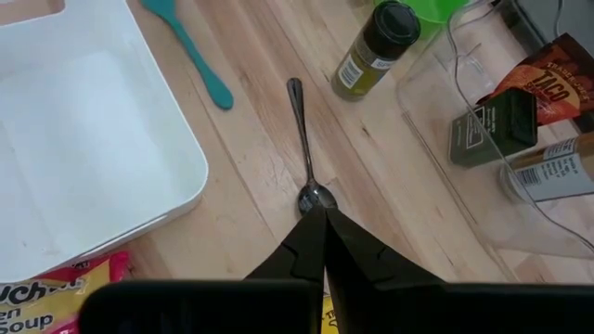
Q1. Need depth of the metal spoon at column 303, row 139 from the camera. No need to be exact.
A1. 32 centimeters

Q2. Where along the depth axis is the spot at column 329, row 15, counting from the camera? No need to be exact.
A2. 37 centimeters

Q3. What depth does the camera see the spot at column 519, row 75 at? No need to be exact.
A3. 32 centimeters

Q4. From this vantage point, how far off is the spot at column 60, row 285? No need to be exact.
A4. 21 centimeters

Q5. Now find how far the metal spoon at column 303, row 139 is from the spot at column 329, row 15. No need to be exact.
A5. 17 centimeters

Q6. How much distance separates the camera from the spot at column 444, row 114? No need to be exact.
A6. 37 centimeters

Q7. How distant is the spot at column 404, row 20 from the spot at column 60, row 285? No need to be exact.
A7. 34 centimeters

